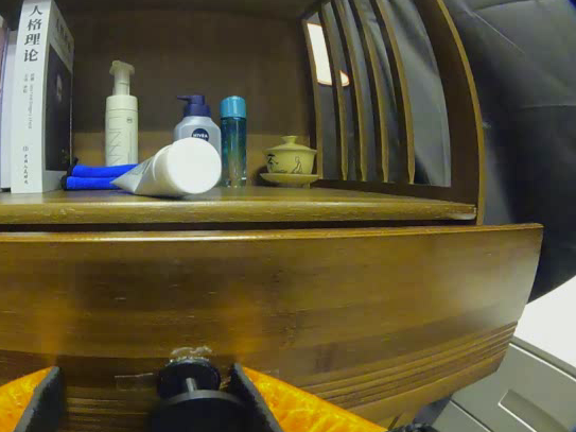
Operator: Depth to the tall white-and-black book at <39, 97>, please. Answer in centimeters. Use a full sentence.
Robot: The distance between the lens and the tall white-and-black book at <39, 97> is 25.5 centimeters.
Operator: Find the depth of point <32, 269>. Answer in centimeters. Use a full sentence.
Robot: The depth at point <32, 269> is 10.4 centimeters.
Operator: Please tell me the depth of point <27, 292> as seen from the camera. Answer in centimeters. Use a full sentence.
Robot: From the lens, point <27, 292> is about 10.4 centimeters away.
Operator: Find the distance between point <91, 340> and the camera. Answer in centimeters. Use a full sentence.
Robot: From where the picture was taken, point <91, 340> is about 11.6 centimeters away.
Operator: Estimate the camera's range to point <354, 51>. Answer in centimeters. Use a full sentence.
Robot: Looking through the camera, point <354, 51> is about 46.1 centimeters away.
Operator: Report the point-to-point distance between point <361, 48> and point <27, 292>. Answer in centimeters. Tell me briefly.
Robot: Straight-line distance, point <361, 48> to point <27, 292>: 52.8 centimeters.
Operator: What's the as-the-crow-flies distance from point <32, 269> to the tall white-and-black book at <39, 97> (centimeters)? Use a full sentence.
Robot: The distance from point <32, 269> to the tall white-and-black book at <39, 97> is 25.9 centimeters.
